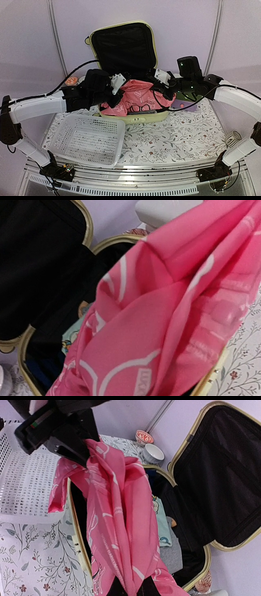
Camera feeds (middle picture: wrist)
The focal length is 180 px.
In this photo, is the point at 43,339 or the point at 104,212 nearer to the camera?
the point at 43,339

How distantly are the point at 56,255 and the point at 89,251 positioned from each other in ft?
0.301

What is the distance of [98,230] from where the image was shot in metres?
0.575

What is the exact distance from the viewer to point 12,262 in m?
0.346

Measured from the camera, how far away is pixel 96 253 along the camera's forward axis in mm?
488

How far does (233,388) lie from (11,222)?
54.4cm

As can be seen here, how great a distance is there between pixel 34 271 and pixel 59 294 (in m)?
0.086

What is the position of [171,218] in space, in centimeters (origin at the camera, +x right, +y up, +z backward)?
(9.2, 17.4, -37.1)

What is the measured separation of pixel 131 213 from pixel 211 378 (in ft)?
2.001

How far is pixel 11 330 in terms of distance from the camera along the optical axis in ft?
1.323

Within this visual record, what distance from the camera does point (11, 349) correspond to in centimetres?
44.6

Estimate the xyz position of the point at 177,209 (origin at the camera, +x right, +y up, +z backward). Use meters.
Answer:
(0.108, 0.201, -0.376)

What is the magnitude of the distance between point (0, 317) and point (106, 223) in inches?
17.30

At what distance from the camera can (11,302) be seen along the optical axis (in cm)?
38.0

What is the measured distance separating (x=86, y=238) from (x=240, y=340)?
17.24 inches

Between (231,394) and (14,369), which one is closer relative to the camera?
(231,394)

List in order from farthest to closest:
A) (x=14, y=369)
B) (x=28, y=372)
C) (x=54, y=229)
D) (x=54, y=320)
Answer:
(x=14, y=369)
(x=54, y=320)
(x=54, y=229)
(x=28, y=372)

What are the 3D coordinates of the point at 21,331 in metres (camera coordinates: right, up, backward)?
(-0.291, -0.090, -0.424)

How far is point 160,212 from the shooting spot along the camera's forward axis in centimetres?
40.1

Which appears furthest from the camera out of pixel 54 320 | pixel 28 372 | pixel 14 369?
pixel 14 369

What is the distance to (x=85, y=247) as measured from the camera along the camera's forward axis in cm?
46.3

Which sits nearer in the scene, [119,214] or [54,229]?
[54,229]

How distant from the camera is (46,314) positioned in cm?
42.5
